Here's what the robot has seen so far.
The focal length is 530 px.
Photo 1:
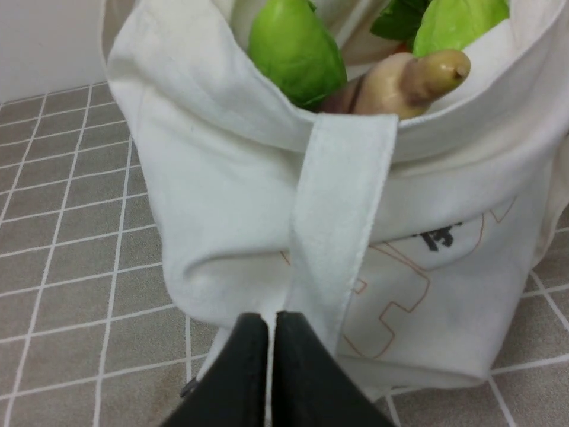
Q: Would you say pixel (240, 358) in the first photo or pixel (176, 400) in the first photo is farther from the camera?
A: pixel (176, 400) in the first photo
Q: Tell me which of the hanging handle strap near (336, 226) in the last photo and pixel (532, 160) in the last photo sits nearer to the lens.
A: hanging handle strap near (336, 226) in the last photo
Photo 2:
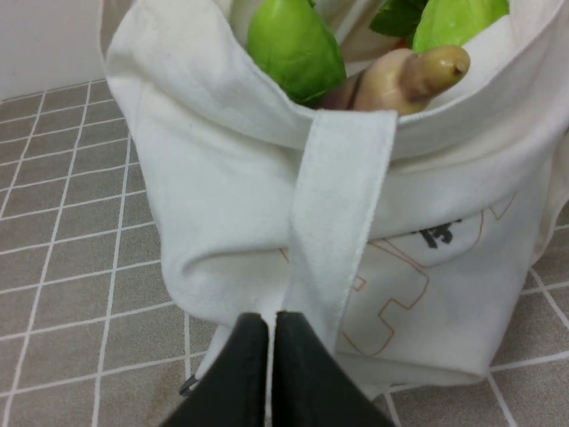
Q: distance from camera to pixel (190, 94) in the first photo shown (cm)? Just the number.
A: 15.0
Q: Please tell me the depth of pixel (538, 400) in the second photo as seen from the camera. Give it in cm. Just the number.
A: 24.8
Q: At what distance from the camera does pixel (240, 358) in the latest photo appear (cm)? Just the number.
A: 9.3
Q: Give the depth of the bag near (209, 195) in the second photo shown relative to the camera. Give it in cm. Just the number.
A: 16.3
